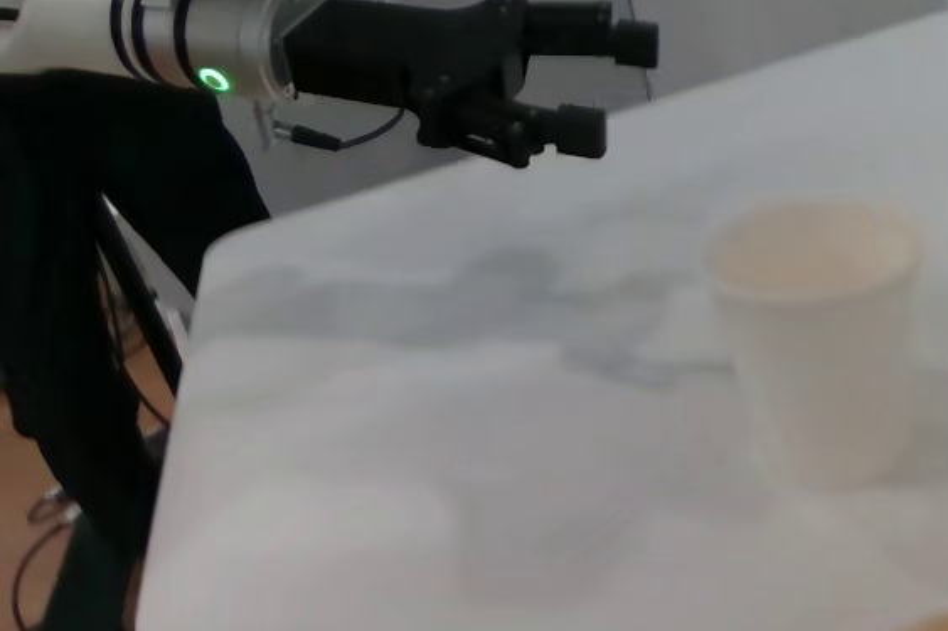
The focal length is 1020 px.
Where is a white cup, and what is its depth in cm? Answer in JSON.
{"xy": [810, 276], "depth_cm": 37.9}
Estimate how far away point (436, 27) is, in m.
0.441
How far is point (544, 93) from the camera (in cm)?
206.1
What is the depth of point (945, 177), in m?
0.563
